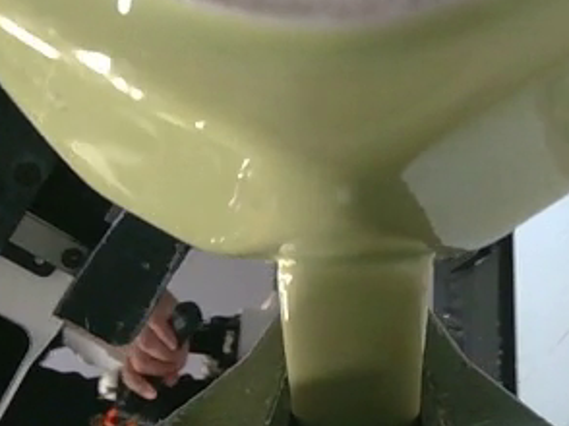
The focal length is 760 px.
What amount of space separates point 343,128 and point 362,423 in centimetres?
4.9

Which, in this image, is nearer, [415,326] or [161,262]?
[415,326]

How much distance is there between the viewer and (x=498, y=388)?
9.1cm

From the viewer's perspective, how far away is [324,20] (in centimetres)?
6.6

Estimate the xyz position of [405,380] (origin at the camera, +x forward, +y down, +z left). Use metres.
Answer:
(0.102, 0.023, -0.017)

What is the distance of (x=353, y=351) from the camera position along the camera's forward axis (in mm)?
99

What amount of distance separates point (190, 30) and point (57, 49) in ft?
0.053

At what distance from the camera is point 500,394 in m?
0.090

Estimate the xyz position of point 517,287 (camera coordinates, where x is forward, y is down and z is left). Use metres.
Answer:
(0.452, 0.046, -0.143)

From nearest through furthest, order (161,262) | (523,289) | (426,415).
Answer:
(426,415) < (161,262) < (523,289)

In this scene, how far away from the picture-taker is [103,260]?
210mm

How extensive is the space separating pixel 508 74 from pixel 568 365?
13.73 inches

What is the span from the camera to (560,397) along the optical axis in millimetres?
385

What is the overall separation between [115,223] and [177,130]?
0.460ft

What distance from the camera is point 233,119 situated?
0.241 ft

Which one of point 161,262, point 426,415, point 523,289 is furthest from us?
point 523,289

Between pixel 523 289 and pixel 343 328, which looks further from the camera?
pixel 523 289

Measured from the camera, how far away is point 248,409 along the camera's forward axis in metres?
0.089

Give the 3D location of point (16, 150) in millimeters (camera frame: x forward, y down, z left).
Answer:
(203, -16, 68)

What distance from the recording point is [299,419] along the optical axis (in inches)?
3.85

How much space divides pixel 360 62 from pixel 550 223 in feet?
1.255

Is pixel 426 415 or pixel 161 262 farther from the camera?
pixel 161 262
